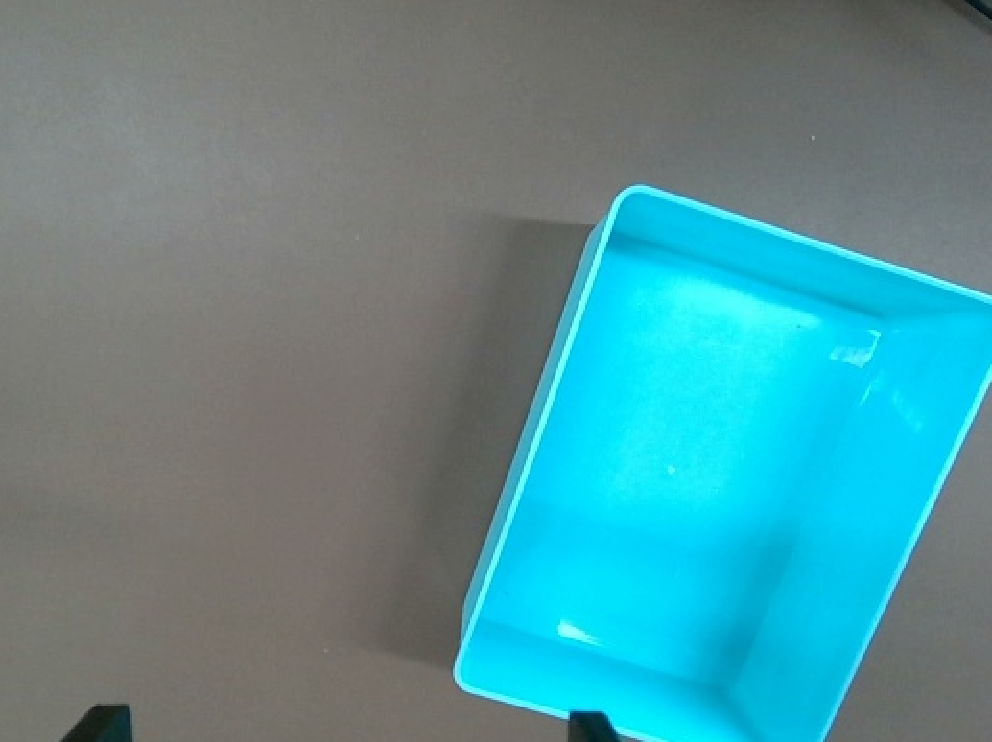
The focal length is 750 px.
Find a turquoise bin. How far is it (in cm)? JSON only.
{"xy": [756, 401], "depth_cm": 52.7}
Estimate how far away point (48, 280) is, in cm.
52.8
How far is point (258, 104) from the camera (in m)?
0.50
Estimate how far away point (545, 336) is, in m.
0.53
